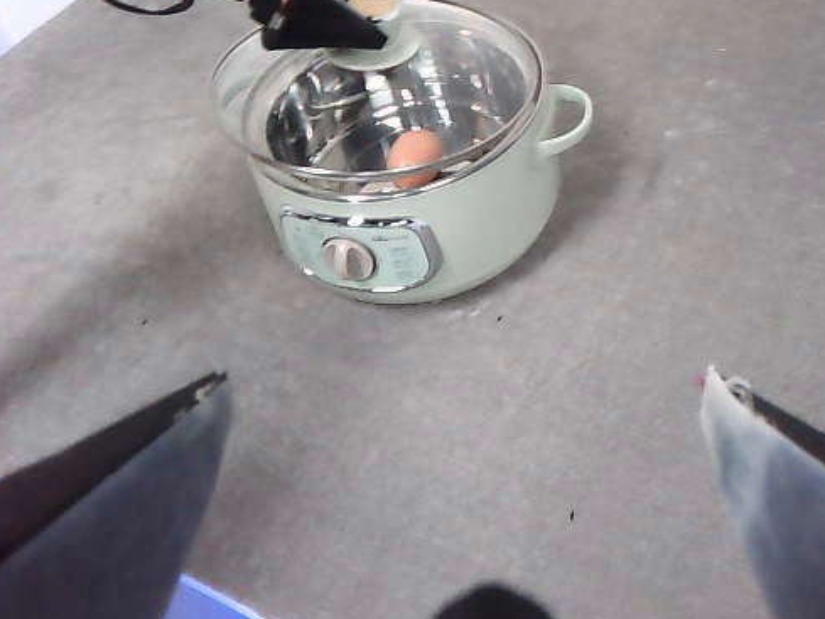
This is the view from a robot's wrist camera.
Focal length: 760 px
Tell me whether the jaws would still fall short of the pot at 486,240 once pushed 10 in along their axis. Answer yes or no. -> yes
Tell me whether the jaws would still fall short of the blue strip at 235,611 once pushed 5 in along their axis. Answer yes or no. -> yes
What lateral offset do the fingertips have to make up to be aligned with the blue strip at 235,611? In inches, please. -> left: 5.9 in
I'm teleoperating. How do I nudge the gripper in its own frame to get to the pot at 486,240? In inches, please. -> right: 0.2 in, down: 4.8 in, forward: 15.7 in
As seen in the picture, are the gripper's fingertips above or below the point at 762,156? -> below
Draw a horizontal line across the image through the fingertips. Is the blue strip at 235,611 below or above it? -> below
